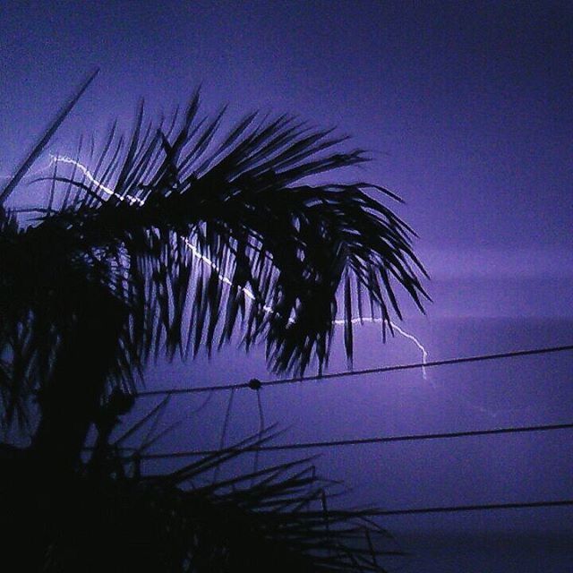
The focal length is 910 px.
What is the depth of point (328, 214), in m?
5.493
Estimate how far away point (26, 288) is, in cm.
463.4
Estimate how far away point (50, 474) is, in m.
4.189
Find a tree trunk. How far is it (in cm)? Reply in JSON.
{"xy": [78, 382], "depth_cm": 482.2}
